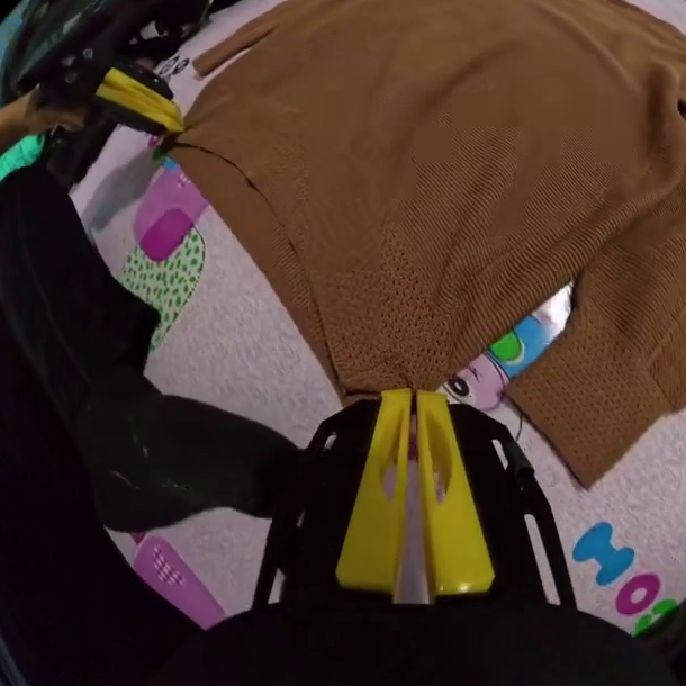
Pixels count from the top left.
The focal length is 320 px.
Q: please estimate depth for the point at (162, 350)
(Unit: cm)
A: 24.7
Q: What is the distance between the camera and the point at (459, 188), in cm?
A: 17.4
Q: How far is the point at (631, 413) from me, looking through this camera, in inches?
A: 4.7
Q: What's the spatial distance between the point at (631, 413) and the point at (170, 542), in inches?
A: 14.0
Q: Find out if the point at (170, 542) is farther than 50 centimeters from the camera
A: no
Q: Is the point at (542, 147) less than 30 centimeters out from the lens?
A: yes
